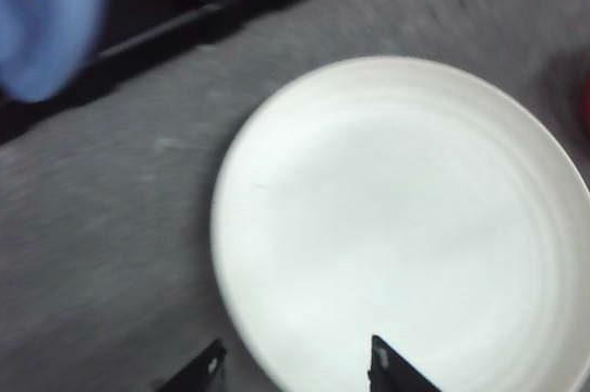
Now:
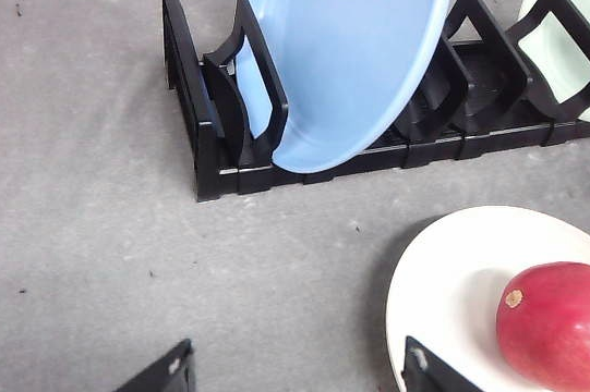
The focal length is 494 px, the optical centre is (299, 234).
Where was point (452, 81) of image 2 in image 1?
out of view
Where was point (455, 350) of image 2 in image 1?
[320, 267]
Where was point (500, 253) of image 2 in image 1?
[354, 125]
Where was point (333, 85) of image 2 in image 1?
out of view
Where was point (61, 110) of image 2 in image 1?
out of view
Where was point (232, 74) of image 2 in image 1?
out of view
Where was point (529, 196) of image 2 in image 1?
[383, 33]
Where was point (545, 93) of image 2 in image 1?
out of view
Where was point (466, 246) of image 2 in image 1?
[308, 131]
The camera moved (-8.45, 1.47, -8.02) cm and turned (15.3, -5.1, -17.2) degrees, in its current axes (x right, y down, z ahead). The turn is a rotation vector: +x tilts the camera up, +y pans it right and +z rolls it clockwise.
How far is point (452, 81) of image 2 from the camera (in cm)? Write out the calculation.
Match in image 1: out of view, so can't triangulate
Estimated depth ≈ 35.9 cm
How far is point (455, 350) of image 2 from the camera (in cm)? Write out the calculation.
Match in image 1: (320, 267)
Lens distortion: small
With the camera's turn undone = (320, 267) rotated by (-15.3, 5.1, 17.2) degrees = (334, 416)
Parallax in x = 334 - 455 = -121 px
Pixels from centre = 334 - 299 = 35 px
Depth = (focal length · move right - pixels from centre · move ahead) / parallax = (494 · (-8.45) - 35 · (-8.02)) / (-121) = (-4174.3 - (-280.7)) / (-121) = -3893.6 / (-121) = 32.2 cm
